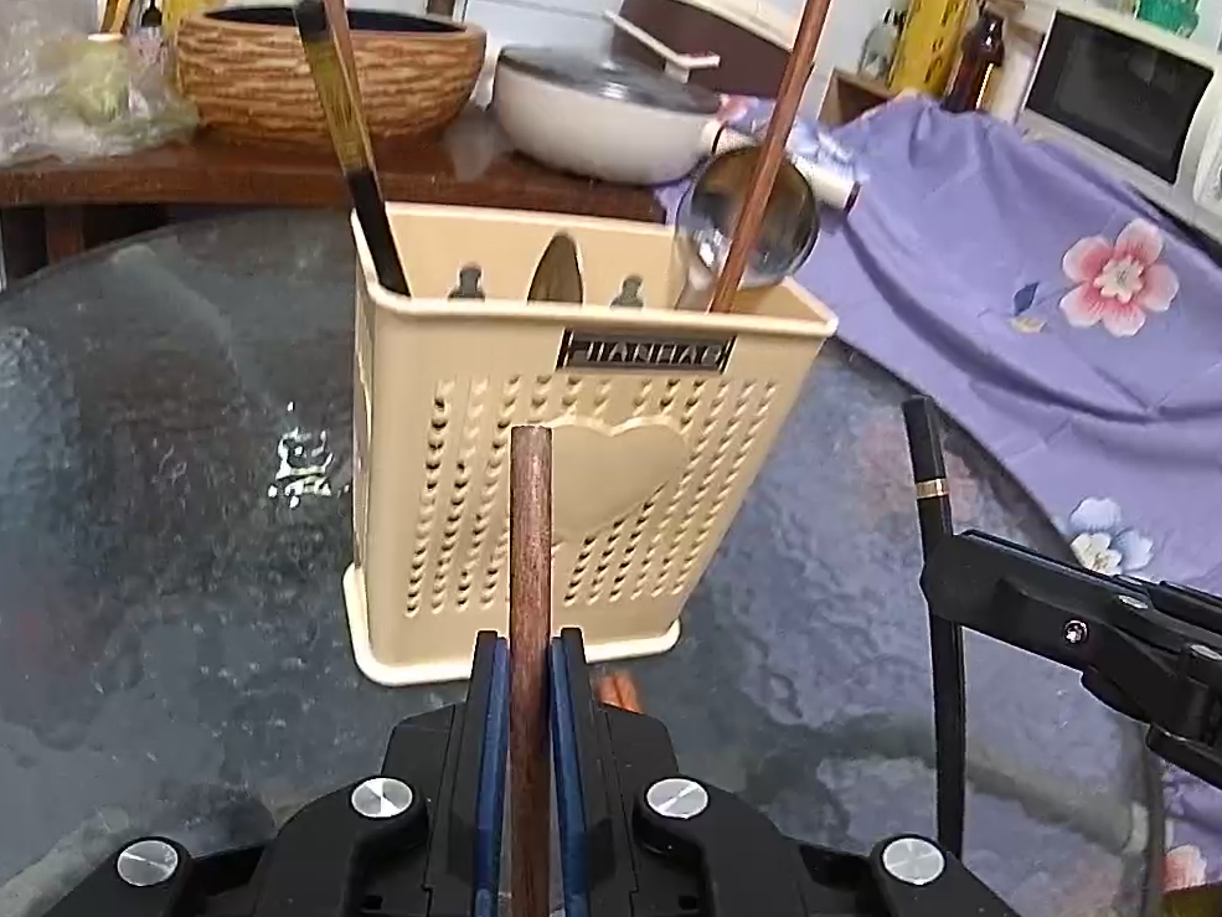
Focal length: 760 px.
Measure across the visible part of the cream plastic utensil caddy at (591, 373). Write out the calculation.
Physical size ≈ 15.3 cm
Edge pixels: (585, 636), (595, 220)
Apparent size = √((595 - 585)² + (636 - 220)²) = 416 px
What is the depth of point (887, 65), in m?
1.146
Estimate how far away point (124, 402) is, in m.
0.373
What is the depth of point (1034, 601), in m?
0.125
